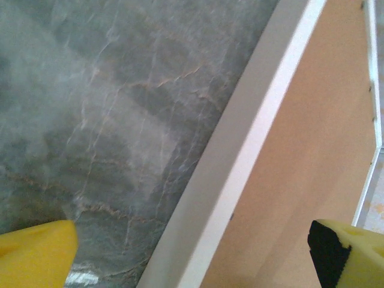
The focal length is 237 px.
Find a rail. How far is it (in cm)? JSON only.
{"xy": [240, 168], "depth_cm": 12.6}
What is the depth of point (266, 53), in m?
0.153
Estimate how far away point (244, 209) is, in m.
0.171
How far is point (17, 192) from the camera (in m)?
0.083
